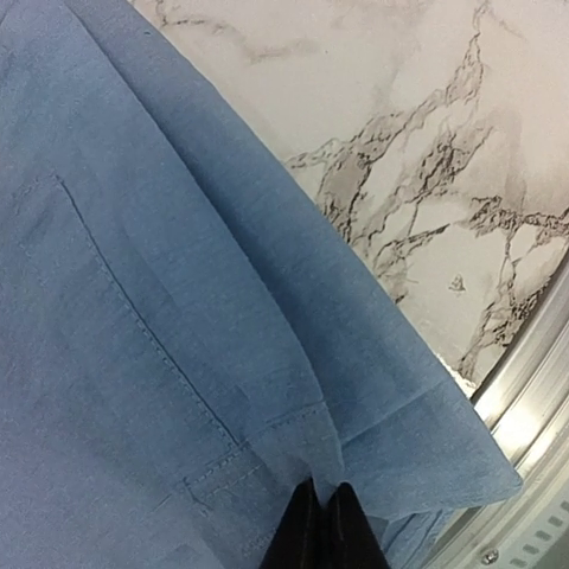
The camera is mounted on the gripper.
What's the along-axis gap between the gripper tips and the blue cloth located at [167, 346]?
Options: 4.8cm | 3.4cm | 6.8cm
3.4cm
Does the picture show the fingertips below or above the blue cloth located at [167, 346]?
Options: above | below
below
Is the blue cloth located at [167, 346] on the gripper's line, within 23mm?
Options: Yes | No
No
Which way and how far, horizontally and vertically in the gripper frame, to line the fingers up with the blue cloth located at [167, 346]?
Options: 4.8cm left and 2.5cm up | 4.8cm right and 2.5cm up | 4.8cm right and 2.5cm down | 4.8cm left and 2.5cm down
4.8cm left and 2.5cm up
